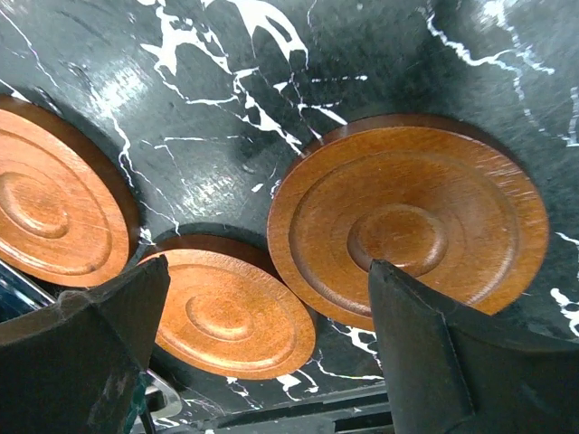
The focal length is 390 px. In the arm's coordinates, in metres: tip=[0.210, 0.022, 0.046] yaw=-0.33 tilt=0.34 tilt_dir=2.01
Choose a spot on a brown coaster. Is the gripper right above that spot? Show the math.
Brown coaster: pixel (405, 194)
Spot straight below the gripper: (280, 228)
Gap right in the picture: about 0.049 m
Gap up in the picture: about 0.022 m
Picture right, in the arm's axes = (cos(yaw), sin(yaw)) = (cos(-0.33), sin(-0.33)) = (0.946, -0.324)
Picture up, in the arm's axes = (-sin(yaw), cos(yaw)) = (0.324, 0.946)
Move = gap right * picture right + gap up * picture up = 0.049 * (0.946, -0.324) + 0.022 * (0.324, 0.946) = (0.053, 0.005) m
New position = tip + move = (0.210, 0.022) + (0.053, 0.005) = (0.263, 0.027) m
Distance to move = sqrt(0.053^2 + 0.005^2) = 0.053 m
Lined up (within 0.02 m)? 0.053 >= 0.02, so no
